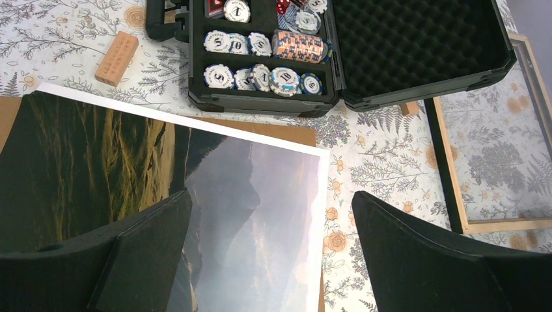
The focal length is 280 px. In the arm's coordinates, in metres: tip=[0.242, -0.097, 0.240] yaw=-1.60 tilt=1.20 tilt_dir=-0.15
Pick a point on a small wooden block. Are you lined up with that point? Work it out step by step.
Small wooden block: at (116, 61)
Going straight down, the gripper lands at: (222, 224)
Offset right in the picture ≈ -0.151 m
Offset up in the picture ≈ 0.202 m
Picture right, in the arm's axes = (cos(yaw), sin(yaw)) = (cos(-1.60), sin(-1.60)) = (-0.029, -1.000)
Picture up, in the arm's axes = (-sin(yaw), cos(yaw)) = (1.000, -0.029)
Move = offset right × picture right + offset up × picture up = -0.151 × (-0.029, -1.000) + 0.202 × (1.000, -0.029) = (0.206, 0.145) m
New position = tip + move = (0.242, -0.097) + (0.206, 0.145) = (0.448, 0.048) m
Length of the move = √(0.206² + 0.145²) = 0.252 m
Lined up (within 0.02 m)? 0.252 ≥ 0.02, so no
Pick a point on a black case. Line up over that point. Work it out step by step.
Black case: at (422, 49)
Going straight down, the gripper lands at: (222, 224)
Offset right in the picture ≈ 0.248 m
Offset up in the picture ≈ 0.238 m
Picture right, in the arm's axes = (cos(yaw), sin(yaw)) = (cos(-1.60), sin(-1.60)) = (-0.029, -1.000)
Picture up, in the arm's axes = (-sin(yaw), cos(yaw)) = (1.000, -0.029)
Move = offset right × picture right + offset up × picture up = 0.248 × (-0.029, -1.000) + 0.238 × (1.000, -0.029) = (0.231, -0.255) m
New position = tip + move = (0.242, -0.097) + (0.231, -0.255) = (0.473, -0.352) m
Length of the move = √(0.231² + (-0.255)²) = 0.344 m
Lined up before the move (within 0.02 m)? 0.344 ≥ 0.02, so no
